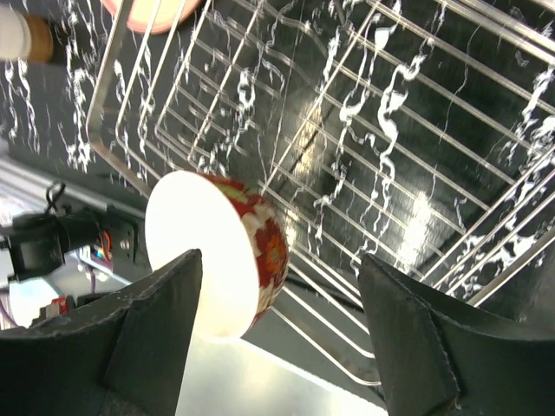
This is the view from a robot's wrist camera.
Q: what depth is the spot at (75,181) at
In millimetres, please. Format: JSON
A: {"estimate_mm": 578}
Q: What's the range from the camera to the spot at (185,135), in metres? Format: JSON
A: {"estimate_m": 0.456}
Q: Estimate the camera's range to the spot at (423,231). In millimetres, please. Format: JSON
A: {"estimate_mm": 355}
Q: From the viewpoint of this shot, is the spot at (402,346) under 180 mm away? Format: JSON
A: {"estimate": true}
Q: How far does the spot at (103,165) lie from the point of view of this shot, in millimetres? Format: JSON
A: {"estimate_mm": 538}
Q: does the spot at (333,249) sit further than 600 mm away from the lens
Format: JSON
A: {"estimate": false}
